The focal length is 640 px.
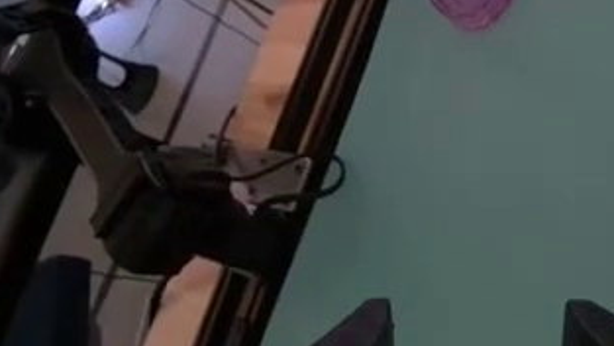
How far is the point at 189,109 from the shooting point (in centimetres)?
266.4

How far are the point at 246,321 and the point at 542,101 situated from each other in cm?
30.8

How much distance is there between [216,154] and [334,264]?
0.200m

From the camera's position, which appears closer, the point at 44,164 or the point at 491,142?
the point at 491,142

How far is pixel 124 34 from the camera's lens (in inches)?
133.80

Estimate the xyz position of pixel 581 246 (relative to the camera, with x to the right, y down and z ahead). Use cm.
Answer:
(17.0, 4.5, 37.2)

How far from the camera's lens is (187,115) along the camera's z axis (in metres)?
2.658

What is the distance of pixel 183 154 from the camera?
53.2cm

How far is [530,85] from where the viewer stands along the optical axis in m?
0.446

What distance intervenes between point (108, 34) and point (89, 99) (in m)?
3.153

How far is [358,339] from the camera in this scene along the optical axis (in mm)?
87

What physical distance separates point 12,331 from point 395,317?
0.666m

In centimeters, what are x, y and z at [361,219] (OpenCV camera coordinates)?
(4.6, 3.8, 51.8)

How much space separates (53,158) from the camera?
95.0 centimetres

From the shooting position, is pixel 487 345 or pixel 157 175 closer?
pixel 487 345

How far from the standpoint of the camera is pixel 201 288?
0.637 meters

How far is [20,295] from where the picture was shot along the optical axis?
933 mm

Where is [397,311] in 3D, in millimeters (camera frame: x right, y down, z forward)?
(66, 101, 460)

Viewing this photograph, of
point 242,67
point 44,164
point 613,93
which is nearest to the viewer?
point 613,93

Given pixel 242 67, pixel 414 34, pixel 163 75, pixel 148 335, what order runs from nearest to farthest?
pixel 414 34
pixel 148 335
pixel 242 67
pixel 163 75

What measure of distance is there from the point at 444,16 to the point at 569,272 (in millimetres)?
256

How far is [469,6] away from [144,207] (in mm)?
287

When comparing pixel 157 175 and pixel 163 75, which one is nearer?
pixel 157 175
